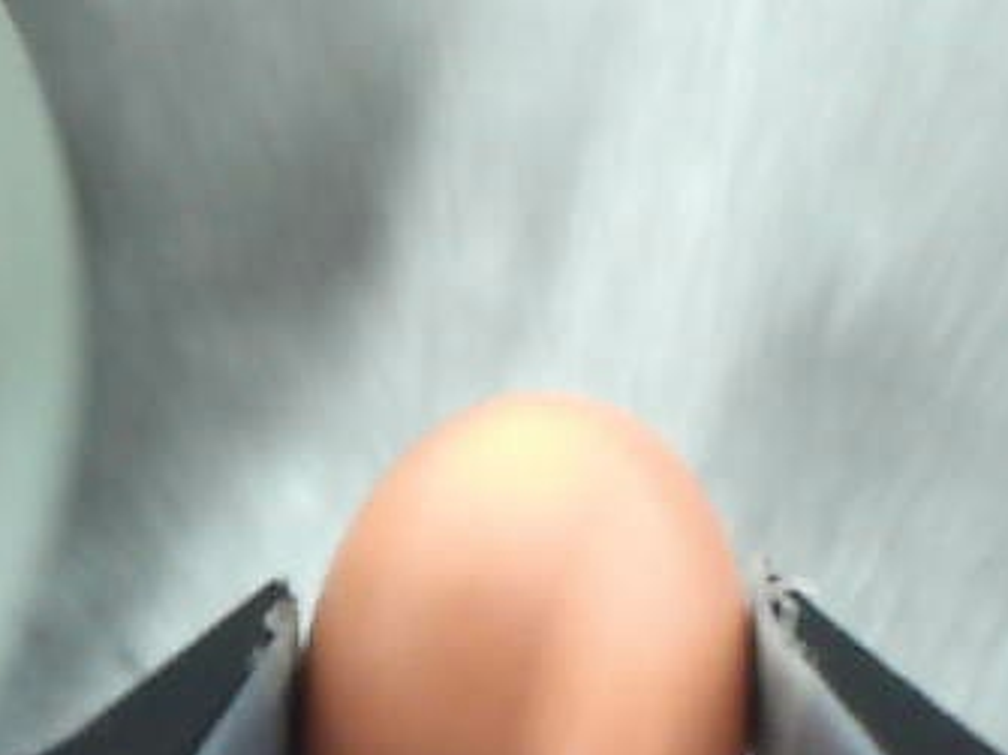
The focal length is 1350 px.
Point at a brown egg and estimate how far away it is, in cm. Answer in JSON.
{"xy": [528, 666], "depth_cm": 10.8}
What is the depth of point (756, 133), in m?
0.246
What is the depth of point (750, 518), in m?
0.232
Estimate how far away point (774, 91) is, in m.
0.247
